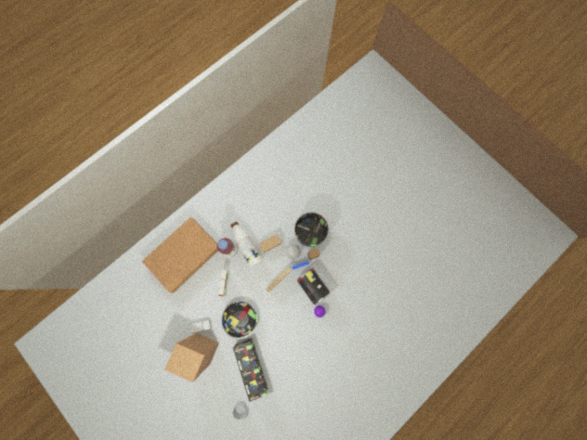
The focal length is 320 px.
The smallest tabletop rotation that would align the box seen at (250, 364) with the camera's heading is 25°.
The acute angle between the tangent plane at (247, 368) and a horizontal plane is 0°.
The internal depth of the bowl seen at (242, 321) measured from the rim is 34 mm.
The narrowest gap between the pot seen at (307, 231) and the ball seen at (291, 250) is 13 mm.
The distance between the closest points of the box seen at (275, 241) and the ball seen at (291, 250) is 23 mm.
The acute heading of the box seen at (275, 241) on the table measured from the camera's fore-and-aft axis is 58°.
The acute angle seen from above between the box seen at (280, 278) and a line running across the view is 44°.
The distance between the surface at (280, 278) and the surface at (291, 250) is 105 mm.
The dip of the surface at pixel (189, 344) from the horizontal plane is 89°.
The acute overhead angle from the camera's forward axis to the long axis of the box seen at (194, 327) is 72°.
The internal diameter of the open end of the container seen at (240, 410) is 40 mm.
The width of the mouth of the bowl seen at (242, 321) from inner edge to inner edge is 118 mm.
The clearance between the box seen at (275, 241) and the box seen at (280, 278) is 89 mm.
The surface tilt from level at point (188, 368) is 0°.
